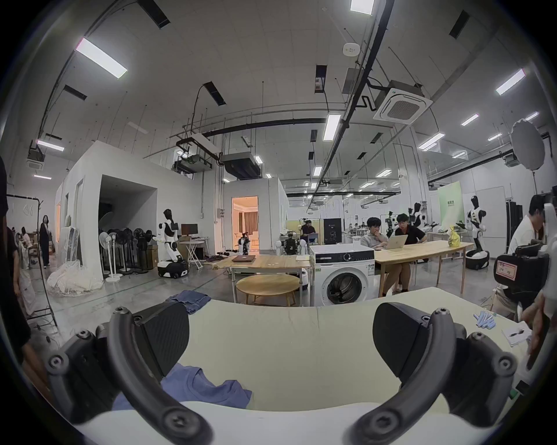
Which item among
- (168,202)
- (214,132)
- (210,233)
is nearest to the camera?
(214,132)

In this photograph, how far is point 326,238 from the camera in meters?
7.648

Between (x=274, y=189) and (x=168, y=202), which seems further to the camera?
(x=274, y=189)

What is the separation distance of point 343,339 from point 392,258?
112.3cm

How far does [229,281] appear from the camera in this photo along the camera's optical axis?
3176 mm

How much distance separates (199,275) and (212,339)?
3.332 meters

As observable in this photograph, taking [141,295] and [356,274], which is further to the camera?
[141,295]

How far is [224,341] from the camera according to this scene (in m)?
0.592

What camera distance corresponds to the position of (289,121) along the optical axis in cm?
356.9

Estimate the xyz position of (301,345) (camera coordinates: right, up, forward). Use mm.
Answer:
(98, -529, 584)

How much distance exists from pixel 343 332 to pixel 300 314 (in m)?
0.300

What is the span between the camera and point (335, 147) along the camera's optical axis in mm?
4778

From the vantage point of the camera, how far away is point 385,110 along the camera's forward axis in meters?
2.285

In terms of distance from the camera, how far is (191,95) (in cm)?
352.9

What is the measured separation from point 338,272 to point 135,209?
5.748 m

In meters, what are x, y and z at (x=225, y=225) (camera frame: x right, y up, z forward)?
(-2.142, -0.100, 6.461)

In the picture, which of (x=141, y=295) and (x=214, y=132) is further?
(x=214, y=132)

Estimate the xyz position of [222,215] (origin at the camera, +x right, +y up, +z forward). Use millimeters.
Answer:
(-2279, 310, 6418)

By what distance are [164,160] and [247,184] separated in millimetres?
3464

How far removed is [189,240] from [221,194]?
2.481m

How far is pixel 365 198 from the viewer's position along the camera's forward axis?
767.5 cm

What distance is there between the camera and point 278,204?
6432 millimetres

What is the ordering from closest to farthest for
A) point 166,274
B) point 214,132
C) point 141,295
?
point 141,295, point 166,274, point 214,132
